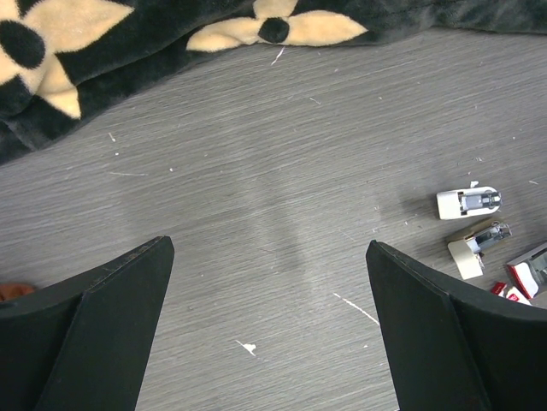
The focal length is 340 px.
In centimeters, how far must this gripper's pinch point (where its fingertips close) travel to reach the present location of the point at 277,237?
18.2

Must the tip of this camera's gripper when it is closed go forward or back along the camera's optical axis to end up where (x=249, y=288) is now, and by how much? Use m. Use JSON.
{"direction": "forward", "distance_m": 0.176}

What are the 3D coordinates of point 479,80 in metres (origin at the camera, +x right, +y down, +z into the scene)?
(0.220, -0.134, 0.353)

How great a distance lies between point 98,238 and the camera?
32.2 centimetres

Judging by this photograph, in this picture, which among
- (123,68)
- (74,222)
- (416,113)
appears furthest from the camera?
(416,113)

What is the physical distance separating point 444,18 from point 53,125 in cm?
39.2

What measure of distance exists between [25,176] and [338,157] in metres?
0.309

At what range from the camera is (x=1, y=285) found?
301 millimetres

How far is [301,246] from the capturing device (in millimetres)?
331

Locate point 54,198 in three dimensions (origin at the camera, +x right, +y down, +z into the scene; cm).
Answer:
(-21.4, -0.8, 32.3)

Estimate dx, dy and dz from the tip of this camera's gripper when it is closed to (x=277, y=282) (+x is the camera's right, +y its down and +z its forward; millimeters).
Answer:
(6, 57, 178)

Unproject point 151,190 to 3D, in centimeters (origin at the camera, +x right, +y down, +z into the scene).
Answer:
(-12.0, -1.6, 32.8)

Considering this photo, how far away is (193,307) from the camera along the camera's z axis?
32.2 centimetres

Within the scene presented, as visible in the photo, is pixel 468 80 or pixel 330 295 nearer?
pixel 330 295

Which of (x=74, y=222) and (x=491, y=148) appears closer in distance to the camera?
(x=74, y=222)

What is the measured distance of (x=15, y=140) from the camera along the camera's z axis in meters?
0.310

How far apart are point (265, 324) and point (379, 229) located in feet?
0.478

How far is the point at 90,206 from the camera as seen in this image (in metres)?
0.324

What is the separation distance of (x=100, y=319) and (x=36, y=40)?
10.08 inches

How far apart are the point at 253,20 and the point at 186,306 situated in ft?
0.898

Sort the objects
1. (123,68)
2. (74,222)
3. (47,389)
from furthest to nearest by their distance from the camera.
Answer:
(74,222)
(123,68)
(47,389)

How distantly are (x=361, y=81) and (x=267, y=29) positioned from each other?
0.110 metres

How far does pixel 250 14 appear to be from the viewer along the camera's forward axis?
29.6 cm

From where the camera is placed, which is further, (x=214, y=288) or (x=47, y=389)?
(x=214, y=288)

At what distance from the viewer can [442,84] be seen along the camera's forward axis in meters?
0.351

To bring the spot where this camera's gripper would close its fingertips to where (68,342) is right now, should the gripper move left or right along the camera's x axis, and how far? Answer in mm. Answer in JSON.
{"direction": "left", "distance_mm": 44}

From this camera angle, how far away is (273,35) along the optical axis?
322mm
